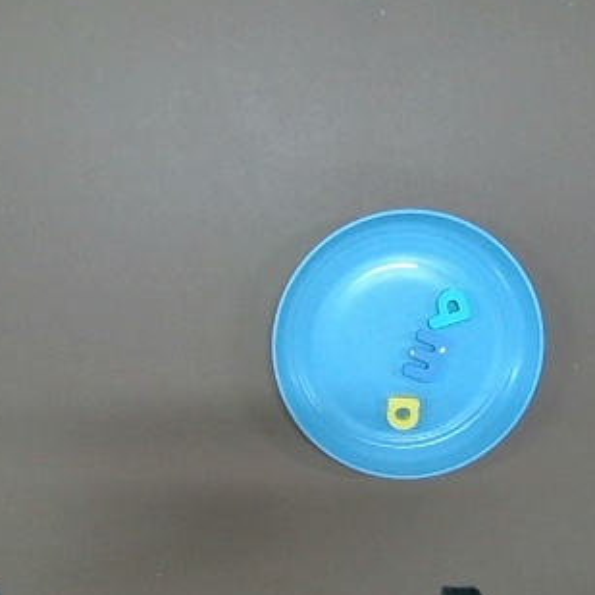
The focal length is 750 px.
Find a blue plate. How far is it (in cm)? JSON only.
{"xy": [407, 328], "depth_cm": 55.6}
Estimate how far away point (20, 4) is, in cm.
54.2
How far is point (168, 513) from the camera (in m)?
0.58
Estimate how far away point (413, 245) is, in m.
0.55
